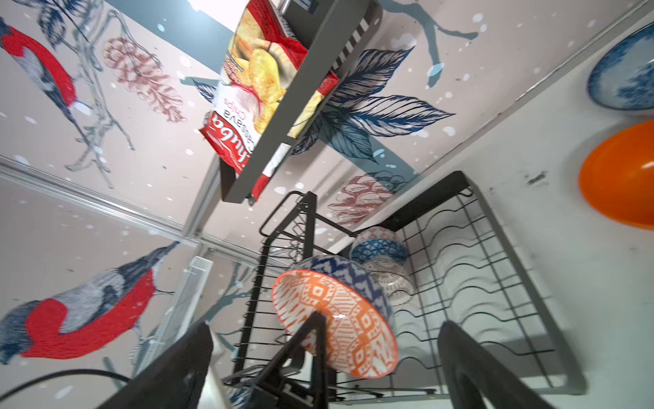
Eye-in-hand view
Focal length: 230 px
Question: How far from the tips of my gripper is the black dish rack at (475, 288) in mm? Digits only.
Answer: 342

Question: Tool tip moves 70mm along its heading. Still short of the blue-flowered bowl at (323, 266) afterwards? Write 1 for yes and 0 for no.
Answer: 1

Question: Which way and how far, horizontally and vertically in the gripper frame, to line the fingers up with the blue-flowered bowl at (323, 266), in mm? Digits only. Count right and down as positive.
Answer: -3, 54

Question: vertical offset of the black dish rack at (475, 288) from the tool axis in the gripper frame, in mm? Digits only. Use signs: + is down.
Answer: 174

